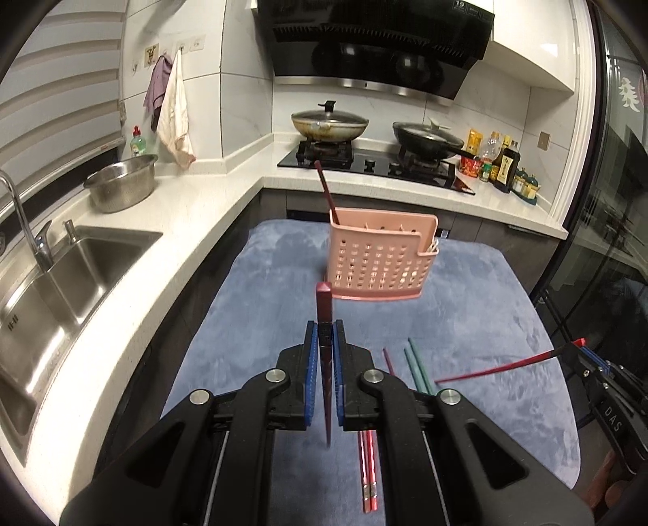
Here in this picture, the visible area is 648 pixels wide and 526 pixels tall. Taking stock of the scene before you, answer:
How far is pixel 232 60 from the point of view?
59.0cm

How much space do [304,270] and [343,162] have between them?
1.977ft

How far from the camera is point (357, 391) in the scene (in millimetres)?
69

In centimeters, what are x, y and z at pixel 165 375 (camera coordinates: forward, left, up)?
(34.6, 28.6, -20.3)

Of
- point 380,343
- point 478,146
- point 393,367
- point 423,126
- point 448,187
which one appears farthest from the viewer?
point 478,146

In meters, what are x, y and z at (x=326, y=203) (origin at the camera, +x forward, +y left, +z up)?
(0.819, -0.005, 0.198)

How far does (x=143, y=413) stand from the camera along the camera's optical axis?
0.853 ft

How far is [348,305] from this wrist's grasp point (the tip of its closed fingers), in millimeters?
310

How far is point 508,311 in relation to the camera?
430mm

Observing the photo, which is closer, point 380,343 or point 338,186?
point 380,343

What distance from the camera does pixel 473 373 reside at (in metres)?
0.33

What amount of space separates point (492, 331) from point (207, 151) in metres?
0.95

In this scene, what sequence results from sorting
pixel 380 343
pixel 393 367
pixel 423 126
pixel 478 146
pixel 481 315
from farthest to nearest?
pixel 478 146, pixel 423 126, pixel 481 315, pixel 380 343, pixel 393 367

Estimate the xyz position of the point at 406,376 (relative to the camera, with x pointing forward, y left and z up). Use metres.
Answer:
(0.326, -0.120, -0.168)

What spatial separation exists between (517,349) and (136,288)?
0.70 metres

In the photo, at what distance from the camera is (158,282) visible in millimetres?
349

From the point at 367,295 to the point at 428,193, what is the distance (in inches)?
19.94

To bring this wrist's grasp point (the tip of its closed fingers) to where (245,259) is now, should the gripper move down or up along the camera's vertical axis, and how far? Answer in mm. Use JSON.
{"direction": "up", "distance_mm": 41}

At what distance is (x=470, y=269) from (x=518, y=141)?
3.957 feet

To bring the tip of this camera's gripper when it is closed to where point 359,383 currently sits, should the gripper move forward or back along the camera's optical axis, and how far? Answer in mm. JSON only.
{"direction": "back", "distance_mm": 60}

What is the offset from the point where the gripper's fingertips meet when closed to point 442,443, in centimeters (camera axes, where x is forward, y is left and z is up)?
(-8.4, -3.1, -1.2)

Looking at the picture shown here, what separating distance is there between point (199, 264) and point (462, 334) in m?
0.52

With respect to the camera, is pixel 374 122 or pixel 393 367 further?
pixel 374 122

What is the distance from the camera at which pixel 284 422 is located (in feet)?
0.20

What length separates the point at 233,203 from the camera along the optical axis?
0.59m

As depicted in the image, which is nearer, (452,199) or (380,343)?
(380,343)

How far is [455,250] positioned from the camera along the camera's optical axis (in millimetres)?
593
